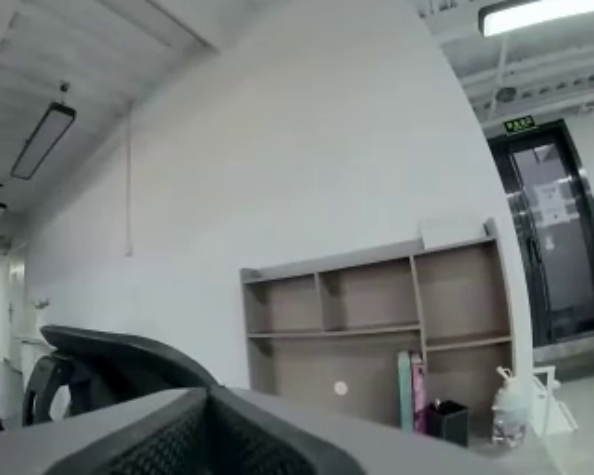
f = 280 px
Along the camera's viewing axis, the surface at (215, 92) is 1512 mm out.
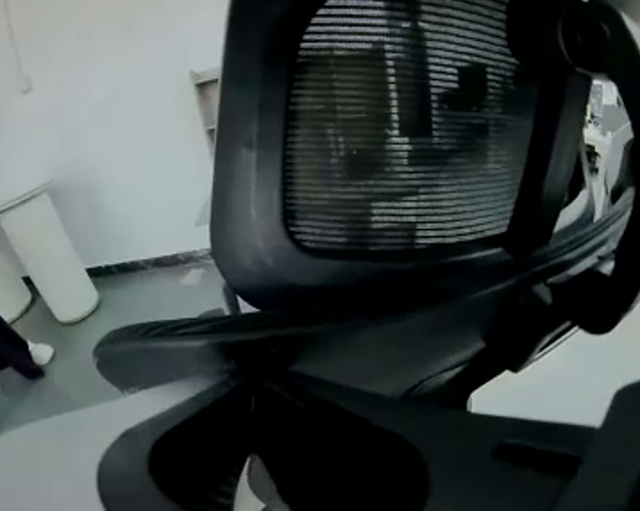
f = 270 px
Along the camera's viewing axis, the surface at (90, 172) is 1114 mm out.
